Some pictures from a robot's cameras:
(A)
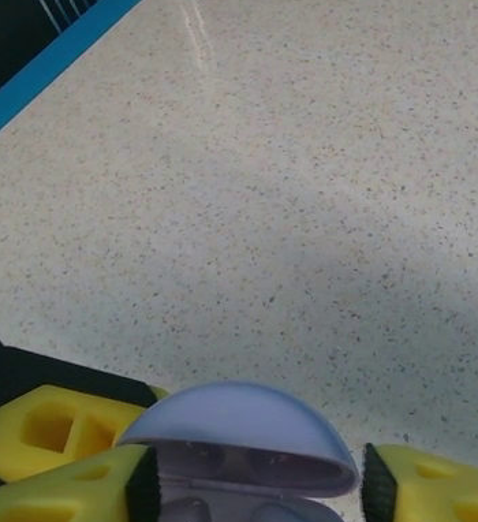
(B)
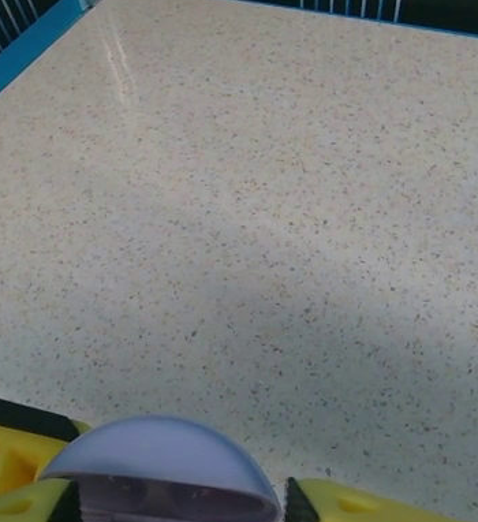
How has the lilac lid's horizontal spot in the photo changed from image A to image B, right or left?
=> Left
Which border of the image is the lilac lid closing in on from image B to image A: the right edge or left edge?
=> Right edge
